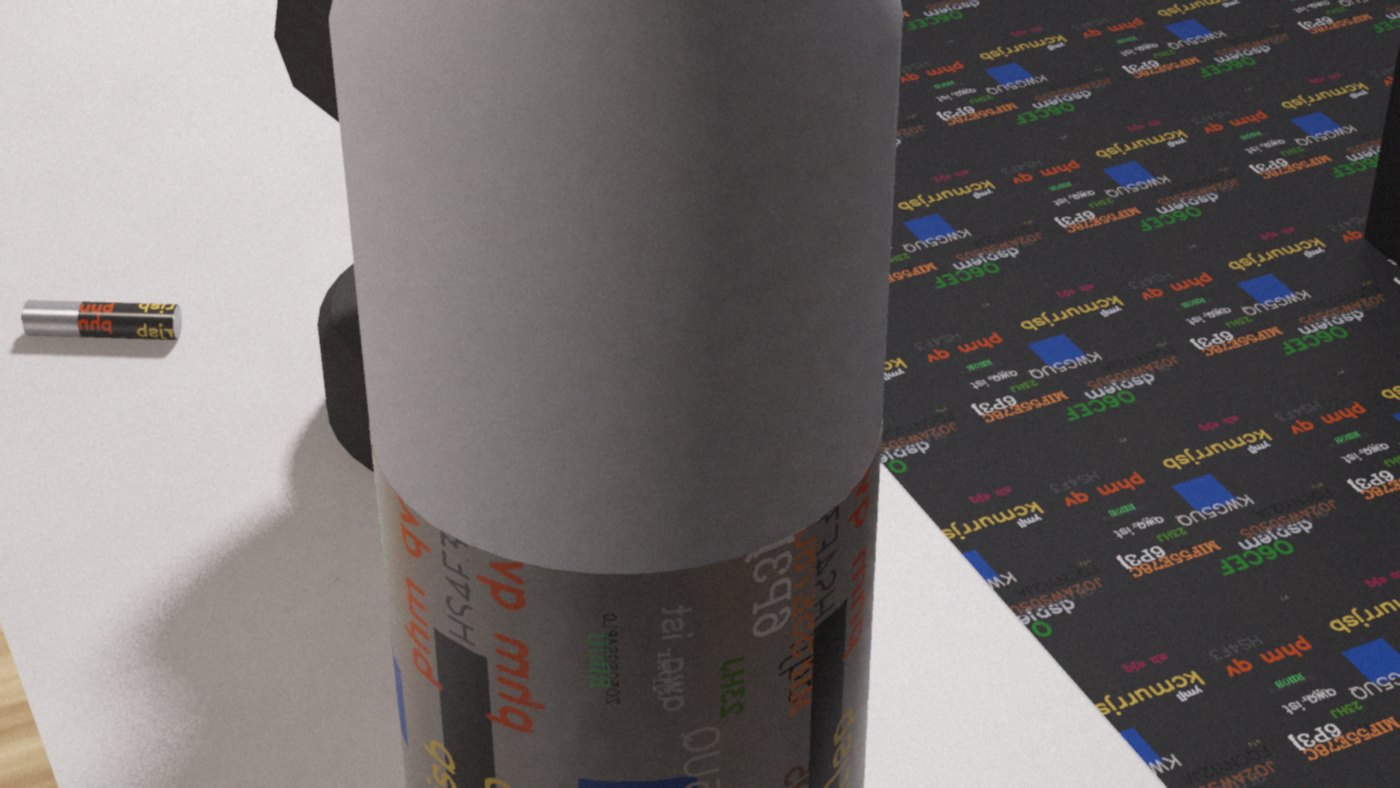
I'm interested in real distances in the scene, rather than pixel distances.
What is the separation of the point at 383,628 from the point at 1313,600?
147.6 cm

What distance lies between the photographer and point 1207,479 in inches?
82.71

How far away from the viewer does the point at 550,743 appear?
417mm

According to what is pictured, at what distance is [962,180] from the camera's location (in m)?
2.494

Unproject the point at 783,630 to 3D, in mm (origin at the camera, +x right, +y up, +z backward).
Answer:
(14, -39, -411)

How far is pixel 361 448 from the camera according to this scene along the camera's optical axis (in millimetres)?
659

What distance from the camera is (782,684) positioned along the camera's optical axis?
1.373ft

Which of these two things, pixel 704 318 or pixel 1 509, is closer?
pixel 704 318

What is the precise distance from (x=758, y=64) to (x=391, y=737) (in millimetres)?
278

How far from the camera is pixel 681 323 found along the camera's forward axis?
0.366 m

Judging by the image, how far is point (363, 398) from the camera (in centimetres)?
64.6

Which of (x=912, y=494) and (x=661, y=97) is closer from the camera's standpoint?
(x=661, y=97)

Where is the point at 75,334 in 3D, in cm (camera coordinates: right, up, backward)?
(-17.9, 1.7, -71.4)

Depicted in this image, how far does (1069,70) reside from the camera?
2677 mm

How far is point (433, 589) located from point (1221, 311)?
6.454 ft

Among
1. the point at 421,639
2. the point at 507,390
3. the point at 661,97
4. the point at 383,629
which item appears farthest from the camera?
the point at 383,629

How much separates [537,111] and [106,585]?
321 millimetres
